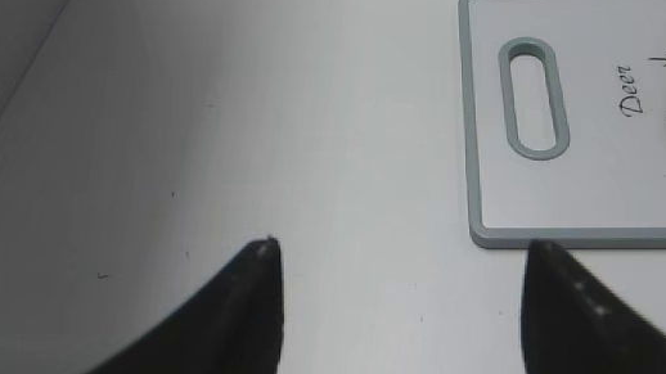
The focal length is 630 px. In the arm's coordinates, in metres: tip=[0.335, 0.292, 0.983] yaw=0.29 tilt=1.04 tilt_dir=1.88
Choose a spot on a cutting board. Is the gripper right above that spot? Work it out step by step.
Cutting board: pixel (489, 153)
Spot straight below the gripper: below the image
Gap right in the image ≈ 0.054 m
Gap up in the image ≈ 0.192 m
Image right, in the arm's axes = (cos(yaw), sin(yaw)) = (cos(0.29), sin(0.29)) = (0.958, 0.286)
Image up, in the arm's axes = (-sin(yaw), cos(yaw)) = (-0.286, 0.958)
Move = gap right × image right + gap up × image up = 0.054 × (0.958, 0.286) + 0.192 × (-0.286, 0.958) = (-0.003, 0.199) m
New position = tip + move = (0.335, 0.292) + (-0.003, 0.199) = (0.332, 0.491) m
Length of the move = √((-0.003)² + 0.199²) = 0.199 m
Lined up (within 0.02 m)? 0.199 ≥ 0.02, so no
